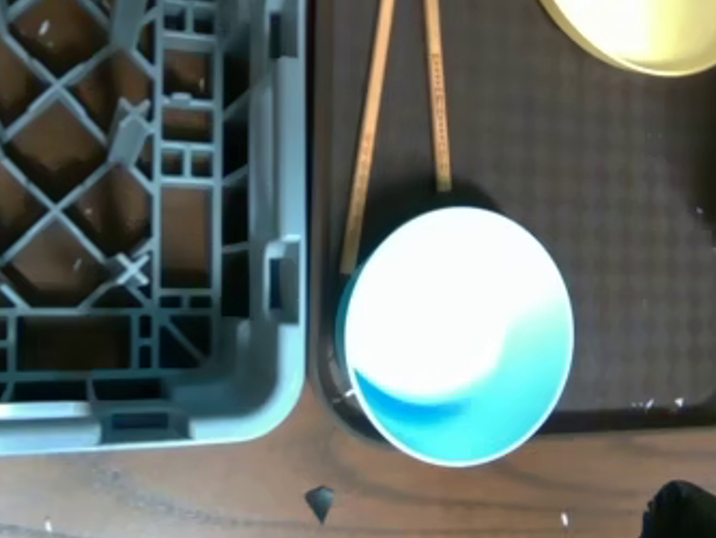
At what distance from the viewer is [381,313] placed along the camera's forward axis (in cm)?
35.4

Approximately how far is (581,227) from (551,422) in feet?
0.371

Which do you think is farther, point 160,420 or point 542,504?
point 542,504

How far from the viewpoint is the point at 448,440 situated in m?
0.341

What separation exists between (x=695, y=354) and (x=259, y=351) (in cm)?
30.5

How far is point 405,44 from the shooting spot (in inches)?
14.68

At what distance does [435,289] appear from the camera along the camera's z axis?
1.196 ft

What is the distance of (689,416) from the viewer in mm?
436

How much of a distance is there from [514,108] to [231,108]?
0.170 metres

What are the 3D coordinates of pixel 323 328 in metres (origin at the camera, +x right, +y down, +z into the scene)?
(-0.018, 0.029, 0.347)

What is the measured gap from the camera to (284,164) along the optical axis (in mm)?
245

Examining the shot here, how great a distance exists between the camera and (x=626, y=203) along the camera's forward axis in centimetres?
42.7

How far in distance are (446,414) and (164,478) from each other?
0.144m

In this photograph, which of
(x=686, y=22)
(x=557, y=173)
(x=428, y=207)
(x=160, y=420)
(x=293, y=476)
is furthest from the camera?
(x=686, y=22)

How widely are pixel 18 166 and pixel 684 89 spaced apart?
38.8 centimetres

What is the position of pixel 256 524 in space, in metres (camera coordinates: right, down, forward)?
(-0.050, 0.124, 0.336)

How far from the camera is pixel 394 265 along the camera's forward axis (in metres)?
0.348

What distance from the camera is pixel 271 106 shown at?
0.822 ft

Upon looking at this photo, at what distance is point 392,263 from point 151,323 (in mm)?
118

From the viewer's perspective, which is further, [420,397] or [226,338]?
[420,397]

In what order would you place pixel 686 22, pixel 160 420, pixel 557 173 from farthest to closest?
pixel 686 22
pixel 557 173
pixel 160 420

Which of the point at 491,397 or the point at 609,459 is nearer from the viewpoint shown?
the point at 491,397

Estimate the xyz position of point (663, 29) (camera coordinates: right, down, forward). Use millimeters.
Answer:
(185, -146, 440)
